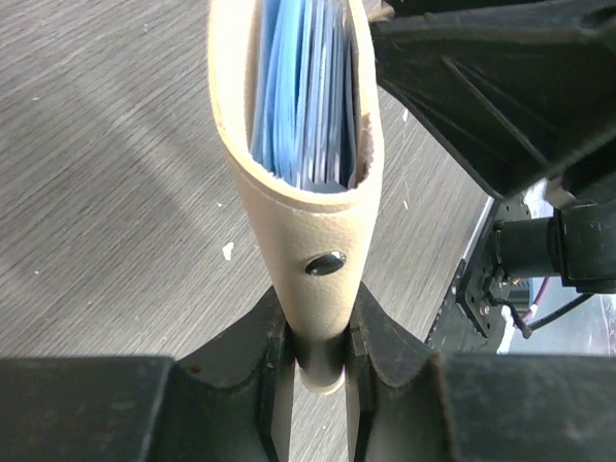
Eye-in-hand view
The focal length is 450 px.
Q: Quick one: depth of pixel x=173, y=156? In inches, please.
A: 9.7 in.
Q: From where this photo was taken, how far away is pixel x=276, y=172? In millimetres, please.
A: 66 mm.
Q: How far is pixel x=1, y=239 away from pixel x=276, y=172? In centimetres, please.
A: 17.5 cm.
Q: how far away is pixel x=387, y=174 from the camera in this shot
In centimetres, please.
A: 37.5 cm.
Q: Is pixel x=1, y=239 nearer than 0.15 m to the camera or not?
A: No.
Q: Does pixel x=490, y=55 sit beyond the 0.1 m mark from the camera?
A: Yes.
